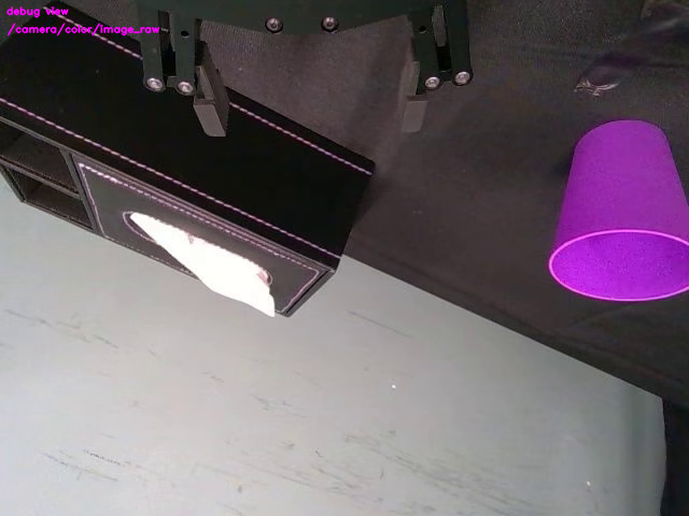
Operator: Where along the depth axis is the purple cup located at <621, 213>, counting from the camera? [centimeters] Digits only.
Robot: 18.5
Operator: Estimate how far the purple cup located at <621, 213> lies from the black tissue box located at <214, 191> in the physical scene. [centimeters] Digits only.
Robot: 21.5
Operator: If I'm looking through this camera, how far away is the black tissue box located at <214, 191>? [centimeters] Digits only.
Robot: 26.0
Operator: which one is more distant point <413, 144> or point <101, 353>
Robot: point <101, 353>
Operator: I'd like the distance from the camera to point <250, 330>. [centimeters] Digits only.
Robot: 63.8
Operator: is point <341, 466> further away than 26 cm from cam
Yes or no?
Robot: Yes
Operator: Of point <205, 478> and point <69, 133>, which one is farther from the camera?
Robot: point <205, 478>
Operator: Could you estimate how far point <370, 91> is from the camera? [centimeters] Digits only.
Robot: 26.1
